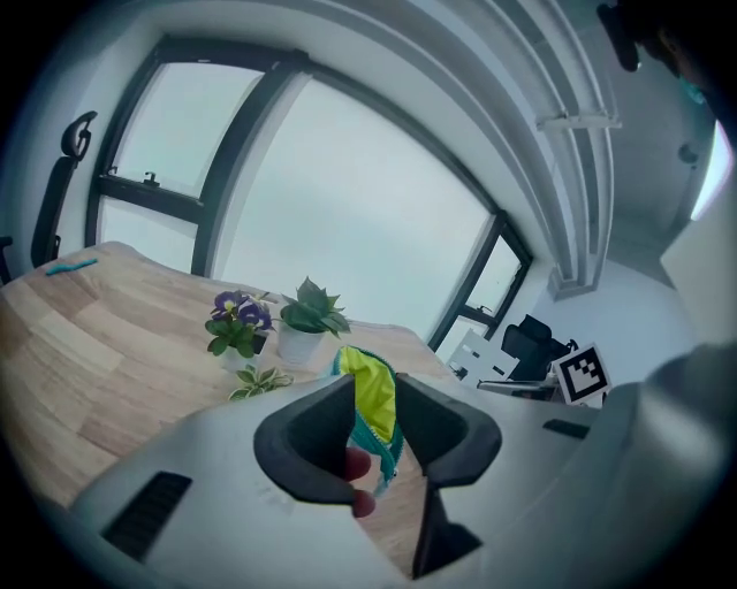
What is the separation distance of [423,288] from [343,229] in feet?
2.344

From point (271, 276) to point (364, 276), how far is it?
1.771 feet

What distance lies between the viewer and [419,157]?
2.877 ft

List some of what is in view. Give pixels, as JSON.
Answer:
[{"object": "pouch", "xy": [365, 371]}]

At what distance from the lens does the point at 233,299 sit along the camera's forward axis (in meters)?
0.229

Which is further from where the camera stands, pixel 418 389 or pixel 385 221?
pixel 385 221

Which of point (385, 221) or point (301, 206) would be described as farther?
point (385, 221)

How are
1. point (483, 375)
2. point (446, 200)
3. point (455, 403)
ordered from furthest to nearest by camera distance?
point (446, 200) > point (483, 375) > point (455, 403)

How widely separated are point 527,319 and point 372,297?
139.9 cm

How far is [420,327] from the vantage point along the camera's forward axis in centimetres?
142.8

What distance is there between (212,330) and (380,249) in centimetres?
93.2

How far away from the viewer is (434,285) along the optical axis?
129.6 centimetres

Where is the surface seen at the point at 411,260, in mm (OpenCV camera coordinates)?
(266, -215, 1136)

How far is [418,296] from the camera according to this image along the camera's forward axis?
128.1 centimetres

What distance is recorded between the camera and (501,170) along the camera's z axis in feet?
2.486

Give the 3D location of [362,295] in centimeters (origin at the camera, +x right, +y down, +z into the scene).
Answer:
(-6.2, 1.6, 110.7)

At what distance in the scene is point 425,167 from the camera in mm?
915

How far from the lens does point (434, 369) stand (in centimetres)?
57.2
